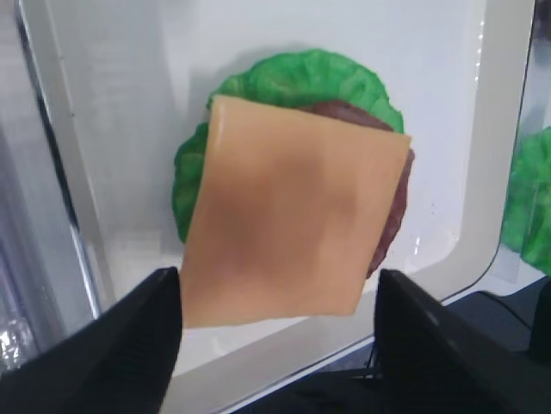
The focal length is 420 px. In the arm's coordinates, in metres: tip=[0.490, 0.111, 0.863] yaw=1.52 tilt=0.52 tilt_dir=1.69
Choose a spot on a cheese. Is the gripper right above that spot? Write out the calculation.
Cheese: pixel (299, 185)
Going straight down, the gripper lands at: (235, 247)
Gap right in the image ≈ 0.024 m
Gap up in the image ≈ 0.019 m
Image right, in the arm's axes = (cos(yaw), sin(yaw)) = (cos(1.52), sin(1.52)) = (0.051, 0.999)
Image up, in the arm's axes = (-sin(yaw), cos(yaw)) = (-0.999, 0.051)
Move = gap right × image right + gap up × image up = 0.024 × (0.051, 0.999) + 0.019 × (-0.999, 0.051) = (-0.018, 0.025) m
Target = tip + move = (0.490, 0.111) + (-0.018, 0.025) = (0.472, 0.136) m
Length of the move = √((-0.018)² + 0.025²) = 0.031 m
Lined up (within 0.02 m)? 0.031 ≥ 0.02, so no
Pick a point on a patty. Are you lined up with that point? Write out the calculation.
Patty: pixel (337, 109)
Going straight down, the gripper lands at: (235, 247)
Gap right in the image ≈ 0.045 m
Gap up in the image ≈ 0.044 m
Image right, in the arm's axes = (cos(yaw), sin(yaw)) = (cos(1.52), sin(1.52)) = (0.051, 0.999)
Image up, in the arm's axes = (-sin(yaw), cos(yaw)) = (-0.999, 0.051)
Move = gap right × image right + gap up × image up = 0.045 × (0.051, 0.999) + 0.044 × (-0.999, 0.051) = (-0.042, 0.047) m
Target = tip + move = (0.490, 0.111) + (-0.042, 0.047) = (0.448, 0.158) m
Length of the move = √((-0.042)² + 0.047²) = 0.063 m
Lined up (within 0.02 m)? 0.063 ≥ 0.02, so no
